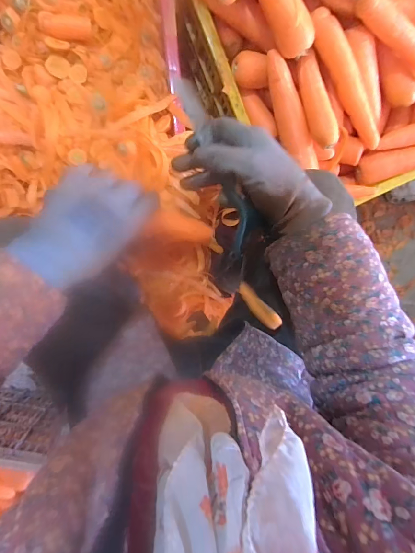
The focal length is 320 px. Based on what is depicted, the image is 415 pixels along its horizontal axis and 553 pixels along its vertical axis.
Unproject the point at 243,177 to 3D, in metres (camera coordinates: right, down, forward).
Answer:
(0.034, -0.092, 0.298)

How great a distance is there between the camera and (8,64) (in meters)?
0.60

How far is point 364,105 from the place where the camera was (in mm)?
525

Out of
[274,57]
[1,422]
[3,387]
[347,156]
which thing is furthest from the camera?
[3,387]

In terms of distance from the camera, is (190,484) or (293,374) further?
(293,374)

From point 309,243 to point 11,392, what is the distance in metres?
0.89

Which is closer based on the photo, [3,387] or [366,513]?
[366,513]

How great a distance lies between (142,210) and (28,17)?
1.831 ft

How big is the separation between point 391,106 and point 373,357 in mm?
536

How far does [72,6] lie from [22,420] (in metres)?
0.87

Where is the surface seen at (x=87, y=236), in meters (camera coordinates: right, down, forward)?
(-0.108, -0.037, 0.290)

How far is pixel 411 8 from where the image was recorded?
0.51 metres

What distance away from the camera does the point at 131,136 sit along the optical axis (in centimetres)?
54.7

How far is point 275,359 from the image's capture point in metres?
0.42

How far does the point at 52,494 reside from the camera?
203mm

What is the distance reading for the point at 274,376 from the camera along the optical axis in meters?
0.40

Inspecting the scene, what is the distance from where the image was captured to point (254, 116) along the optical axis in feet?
1.88

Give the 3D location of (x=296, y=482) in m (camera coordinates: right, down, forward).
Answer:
(0.042, 0.096, 0.150)

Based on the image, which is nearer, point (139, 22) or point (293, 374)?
point (293, 374)

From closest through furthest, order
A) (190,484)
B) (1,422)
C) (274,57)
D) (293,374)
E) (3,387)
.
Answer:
(190,484) → (293,374) → (274,57) → (1,422) → (3,387)

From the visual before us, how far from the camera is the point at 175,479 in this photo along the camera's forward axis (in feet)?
0.59

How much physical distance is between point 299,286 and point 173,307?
46.7 cm

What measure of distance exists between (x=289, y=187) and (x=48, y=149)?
0.47m
